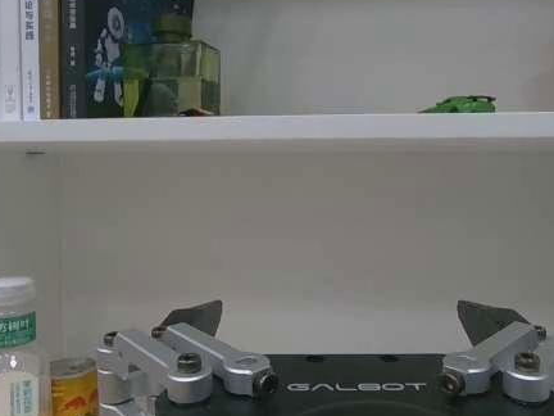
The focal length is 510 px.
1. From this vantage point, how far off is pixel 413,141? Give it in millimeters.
403 millimeters
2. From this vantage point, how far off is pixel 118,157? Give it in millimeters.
665 millimeters
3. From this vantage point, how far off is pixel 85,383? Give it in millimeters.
561 millimeters
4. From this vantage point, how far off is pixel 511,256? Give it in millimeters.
572 millimeters
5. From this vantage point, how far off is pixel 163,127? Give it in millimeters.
398 millimeters
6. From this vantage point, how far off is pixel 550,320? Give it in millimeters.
569 millimeters
